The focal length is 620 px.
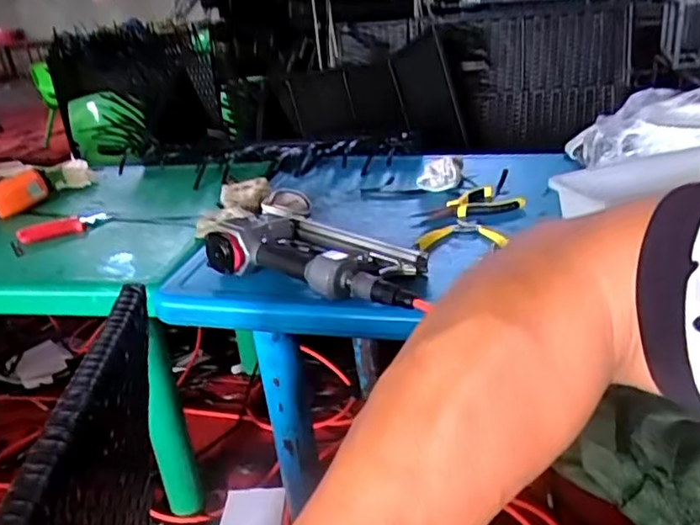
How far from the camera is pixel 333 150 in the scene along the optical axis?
1.172m

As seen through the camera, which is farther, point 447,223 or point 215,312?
point 447,223

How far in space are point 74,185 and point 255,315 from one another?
0.722 m

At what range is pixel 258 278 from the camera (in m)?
0.751

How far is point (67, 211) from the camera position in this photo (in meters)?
1.153

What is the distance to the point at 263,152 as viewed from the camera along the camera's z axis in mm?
1186

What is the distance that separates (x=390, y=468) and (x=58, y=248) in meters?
0.901

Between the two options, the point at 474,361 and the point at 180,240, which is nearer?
the point at 474,361

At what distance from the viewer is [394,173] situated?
43.19 inches

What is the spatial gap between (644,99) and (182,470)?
96.4 cm

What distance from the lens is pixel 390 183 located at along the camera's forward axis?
105.7 centimetres

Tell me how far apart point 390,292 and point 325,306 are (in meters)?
0.084

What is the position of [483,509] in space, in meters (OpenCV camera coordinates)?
(0.050, 0.093, 0.237)

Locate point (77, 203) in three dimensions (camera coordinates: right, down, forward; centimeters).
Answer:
(-52.1, -11.3, 117.1)

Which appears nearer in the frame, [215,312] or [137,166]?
[215,312]

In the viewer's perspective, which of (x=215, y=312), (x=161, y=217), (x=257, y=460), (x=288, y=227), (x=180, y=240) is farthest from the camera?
(x=257, y=460)

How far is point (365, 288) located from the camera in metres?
0.675

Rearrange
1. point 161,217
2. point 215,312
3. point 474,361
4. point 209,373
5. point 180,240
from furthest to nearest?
point 209,373, point 161,217, point 180,240, point 215,312, point 474,361

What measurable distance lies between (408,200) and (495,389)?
75.8 cm

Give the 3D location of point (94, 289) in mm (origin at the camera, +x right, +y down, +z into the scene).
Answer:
(-338, 36, 811)

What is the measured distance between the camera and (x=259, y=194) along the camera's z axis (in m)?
0.953

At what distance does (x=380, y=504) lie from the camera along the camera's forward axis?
22.3 cm
